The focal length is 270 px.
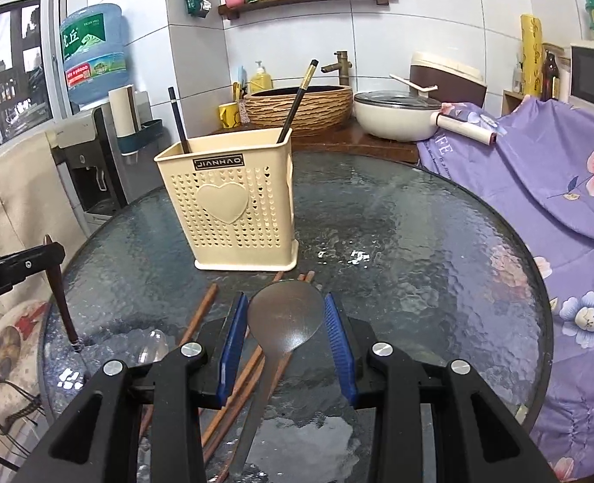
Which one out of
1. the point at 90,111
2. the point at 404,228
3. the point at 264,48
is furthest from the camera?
the point at 264,48

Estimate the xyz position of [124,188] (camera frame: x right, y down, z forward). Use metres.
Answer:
(-0.621, -0.186, 0.810)

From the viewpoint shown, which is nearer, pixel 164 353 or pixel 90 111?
pixel 164 353

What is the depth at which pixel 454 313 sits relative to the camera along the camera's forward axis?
0.247 m

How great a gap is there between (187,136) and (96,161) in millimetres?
360

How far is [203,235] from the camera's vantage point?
305mm

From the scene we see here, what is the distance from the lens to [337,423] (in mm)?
175

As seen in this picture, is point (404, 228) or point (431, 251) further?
point (404, 228)

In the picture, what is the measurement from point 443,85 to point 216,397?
992mm

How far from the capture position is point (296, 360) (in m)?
0.229

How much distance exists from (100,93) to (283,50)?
0.783 m

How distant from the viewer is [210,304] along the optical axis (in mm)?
289

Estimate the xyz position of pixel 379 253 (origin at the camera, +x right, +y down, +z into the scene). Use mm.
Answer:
(107, 16, 339)

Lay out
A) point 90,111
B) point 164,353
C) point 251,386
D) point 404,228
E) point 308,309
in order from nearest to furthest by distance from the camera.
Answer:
point 308,309 → point 251,386 → point 164,353 → point 404,228 → point 90,111

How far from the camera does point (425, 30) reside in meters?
0.754

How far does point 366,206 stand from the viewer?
43.8cm

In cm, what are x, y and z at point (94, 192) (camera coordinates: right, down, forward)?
(-82.5, -19.0, 85.6)

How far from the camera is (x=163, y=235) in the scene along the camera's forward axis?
0.416 meters

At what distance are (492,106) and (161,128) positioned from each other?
1.399 m

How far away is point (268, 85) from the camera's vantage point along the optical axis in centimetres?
103.9

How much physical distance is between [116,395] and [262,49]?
129.4 cm

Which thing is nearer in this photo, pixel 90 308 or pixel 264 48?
pixel 90 308

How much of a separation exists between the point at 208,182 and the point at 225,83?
1.071 metres
